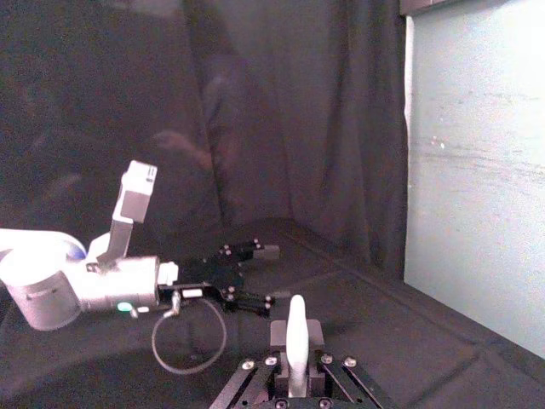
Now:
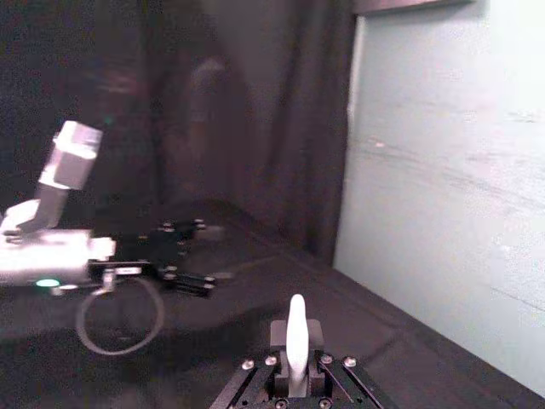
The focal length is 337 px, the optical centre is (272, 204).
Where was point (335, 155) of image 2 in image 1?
[394, 161]
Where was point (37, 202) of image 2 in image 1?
[109, 236]
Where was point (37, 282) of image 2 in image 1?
[116, 307]
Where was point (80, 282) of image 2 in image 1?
[151, 306]
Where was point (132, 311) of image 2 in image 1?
[200, 331]
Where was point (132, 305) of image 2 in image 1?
[200, 325]
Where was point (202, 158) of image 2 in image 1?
[259, 178]
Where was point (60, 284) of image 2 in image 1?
[134, 308]
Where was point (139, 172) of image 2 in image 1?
[201, 197]
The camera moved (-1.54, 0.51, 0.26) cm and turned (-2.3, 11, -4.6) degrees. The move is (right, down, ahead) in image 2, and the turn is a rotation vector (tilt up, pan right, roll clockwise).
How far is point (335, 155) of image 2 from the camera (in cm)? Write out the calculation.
Same point in image 1: (394, 161)
Lens distortion: small
Corrected for the turn = (394, 161) rotated by (2.3, -11, 4.6) degrees = (329, 157)
Shift in x = 329 - 335 = -6 px, too small to triangulate
Depth ≈ 86.7 cm
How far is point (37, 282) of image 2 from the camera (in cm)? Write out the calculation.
Same point in image 1: (116, 307)
Lens distortion: small
Corrected for the turn = (116, 307) rotated by (2.3, -11, 4.6) degrees = (23, 287)
Shift in x = 23 - 37 = -14 px
Pixels from centre = 23 - 272 = -249 px
Depth = (focal length × move right - pixels from centre × move ahead) / shift = (337 × (-1.54) - (-249) × 0.26) / (-14) = (-518.98 - (-64.74)) / (-14) = -454.24 / (-14) = 32.4 cm
